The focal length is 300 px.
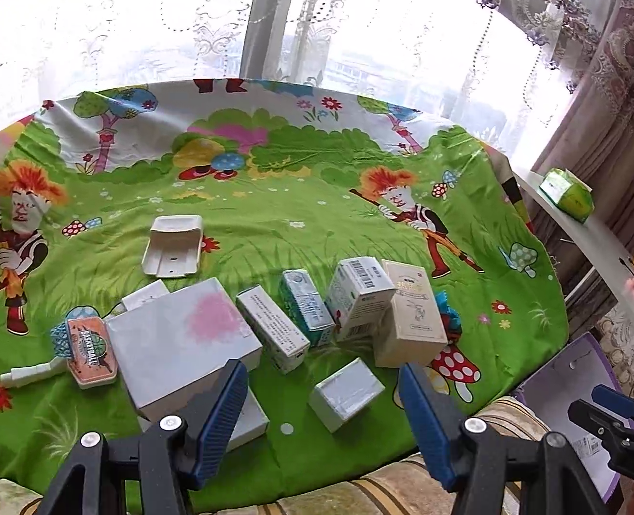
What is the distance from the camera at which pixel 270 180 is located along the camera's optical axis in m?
0.470

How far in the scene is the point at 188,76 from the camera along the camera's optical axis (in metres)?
0.482

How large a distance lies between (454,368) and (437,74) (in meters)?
0.690

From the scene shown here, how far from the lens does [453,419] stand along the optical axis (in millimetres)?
72

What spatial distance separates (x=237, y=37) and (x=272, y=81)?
0.129m

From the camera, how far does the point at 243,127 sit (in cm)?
49.9

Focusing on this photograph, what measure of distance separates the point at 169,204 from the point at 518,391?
0.504 metres

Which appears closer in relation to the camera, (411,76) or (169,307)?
(169,307)

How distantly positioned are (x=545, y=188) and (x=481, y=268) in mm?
398

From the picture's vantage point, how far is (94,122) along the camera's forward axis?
0.378 metres

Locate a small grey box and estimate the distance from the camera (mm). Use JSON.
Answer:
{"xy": [345, 400], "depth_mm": 190}

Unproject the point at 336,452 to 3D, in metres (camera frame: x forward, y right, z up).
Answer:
(0.194, 0.015, -0.150)

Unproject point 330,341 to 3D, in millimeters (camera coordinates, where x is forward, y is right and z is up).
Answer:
(269, 13, -78)

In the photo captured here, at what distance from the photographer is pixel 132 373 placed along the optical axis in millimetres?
138

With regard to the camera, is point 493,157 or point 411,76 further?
point 411,76

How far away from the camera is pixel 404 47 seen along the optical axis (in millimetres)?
544

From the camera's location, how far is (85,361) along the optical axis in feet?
0.584

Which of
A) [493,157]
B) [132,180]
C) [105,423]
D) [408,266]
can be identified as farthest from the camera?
[493,157]

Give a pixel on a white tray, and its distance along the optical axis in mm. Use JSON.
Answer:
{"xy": [173, 245], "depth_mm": 309}
